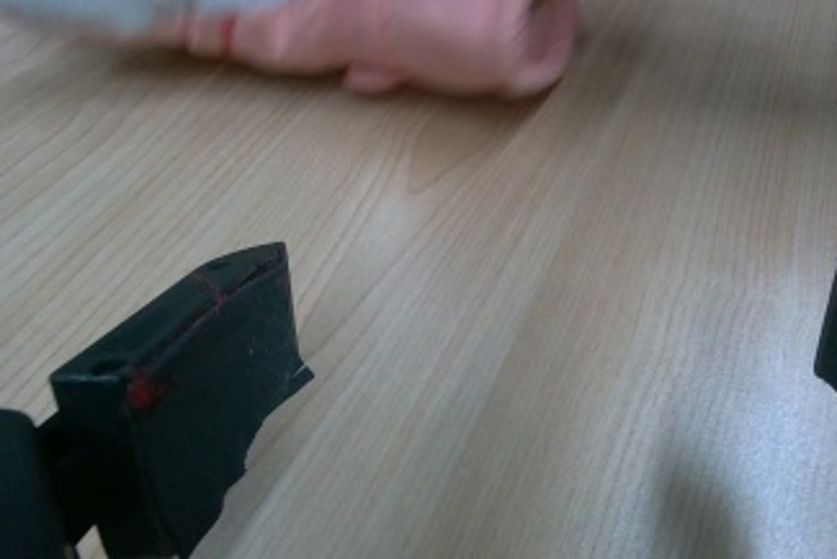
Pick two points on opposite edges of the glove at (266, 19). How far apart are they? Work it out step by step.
Actual size ≈ 19.6 cm
Edges: (16, 19), (578, 19)
Size in the image = 578 − 16 = 562 px
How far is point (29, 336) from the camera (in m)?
0.143
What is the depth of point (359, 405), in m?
0.129
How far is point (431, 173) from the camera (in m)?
0.172
